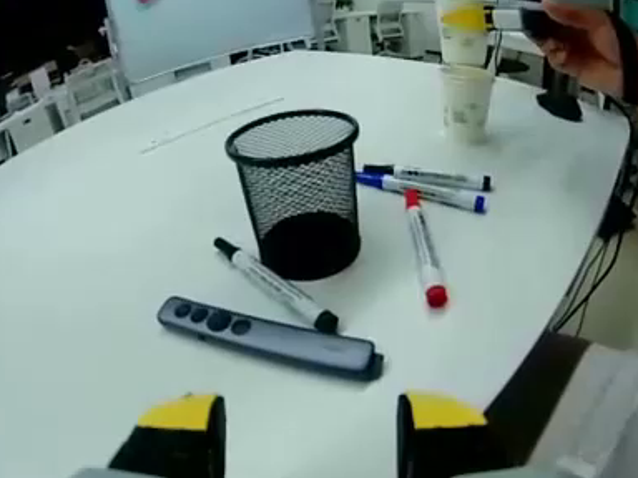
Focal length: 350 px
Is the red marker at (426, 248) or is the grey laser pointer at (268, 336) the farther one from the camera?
the red marker
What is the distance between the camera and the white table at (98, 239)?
roughly 332 millimetres
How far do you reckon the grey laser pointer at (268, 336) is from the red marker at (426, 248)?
roughly 128 millimetres
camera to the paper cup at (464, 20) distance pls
roughly 290 millimetres
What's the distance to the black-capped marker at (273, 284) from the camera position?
roughly 236 millimetres
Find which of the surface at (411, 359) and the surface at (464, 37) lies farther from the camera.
the surface at (464, 37)
